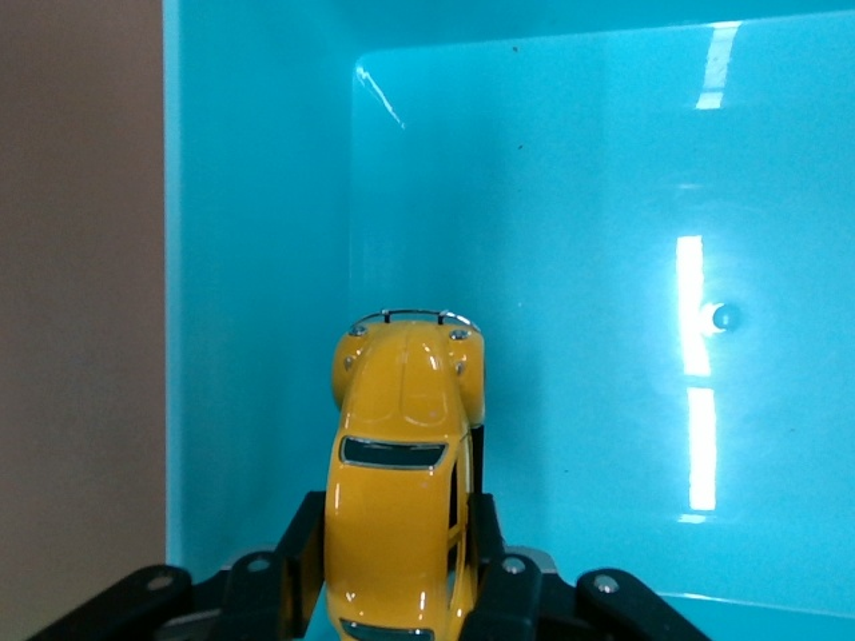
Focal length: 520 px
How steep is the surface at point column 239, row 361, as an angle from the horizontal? 88°
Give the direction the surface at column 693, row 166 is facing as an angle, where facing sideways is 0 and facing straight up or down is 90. 90°
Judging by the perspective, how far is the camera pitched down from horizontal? 78°
